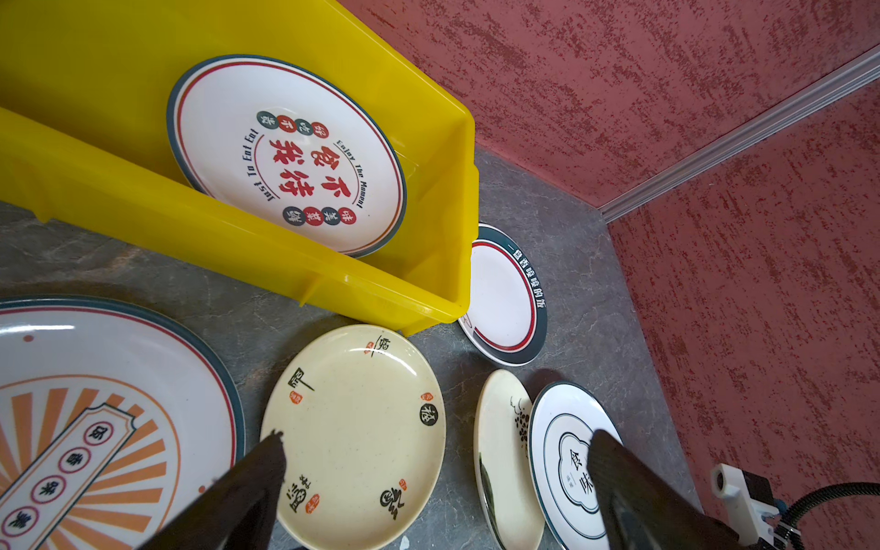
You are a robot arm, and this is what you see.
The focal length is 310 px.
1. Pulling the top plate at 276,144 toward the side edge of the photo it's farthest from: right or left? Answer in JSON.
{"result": "right"}
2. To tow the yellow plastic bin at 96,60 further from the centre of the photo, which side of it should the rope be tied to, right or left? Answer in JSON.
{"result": "left"}
